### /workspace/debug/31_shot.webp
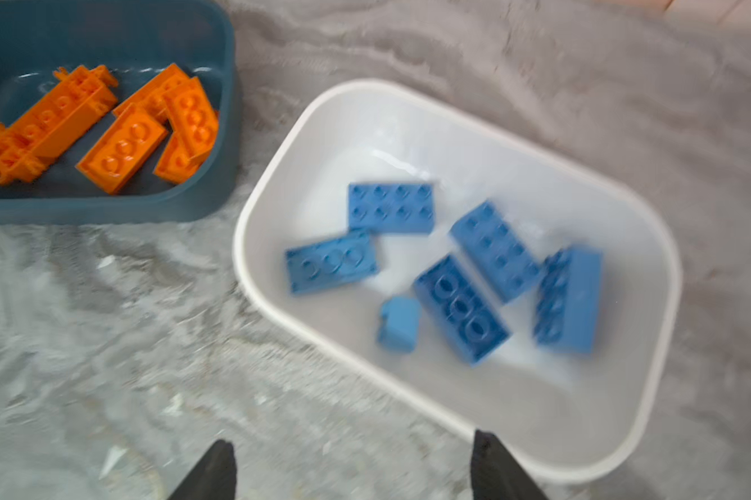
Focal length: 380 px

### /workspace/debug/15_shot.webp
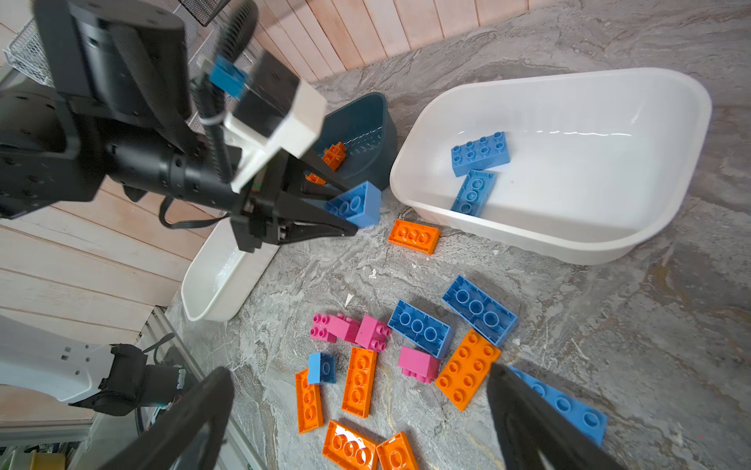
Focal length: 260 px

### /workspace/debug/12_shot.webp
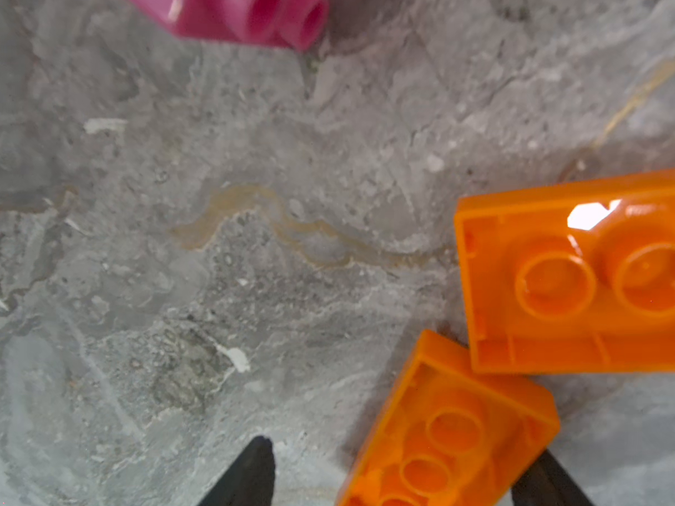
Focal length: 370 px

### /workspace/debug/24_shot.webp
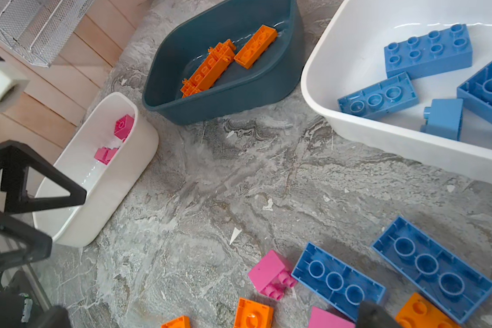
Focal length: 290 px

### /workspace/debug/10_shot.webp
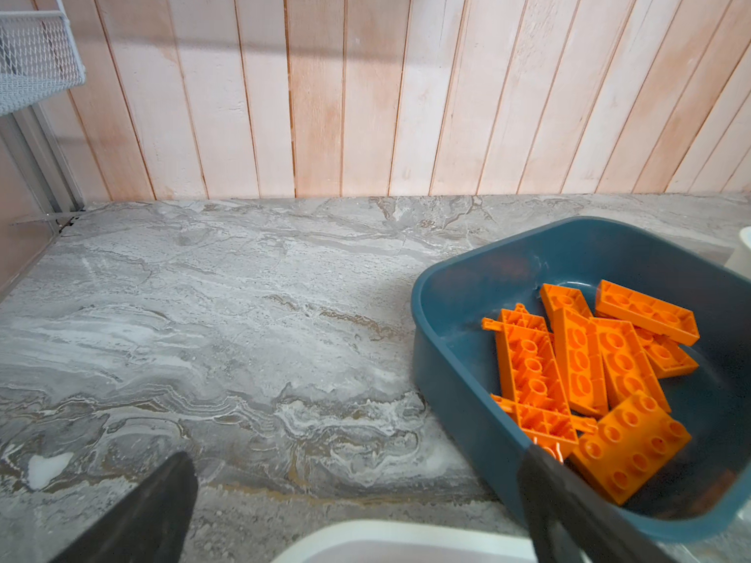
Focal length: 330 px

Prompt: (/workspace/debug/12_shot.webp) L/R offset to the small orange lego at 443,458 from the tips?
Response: Maybe 14 mm right.

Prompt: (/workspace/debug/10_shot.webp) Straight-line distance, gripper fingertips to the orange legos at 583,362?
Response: About 209 mm straight-line.

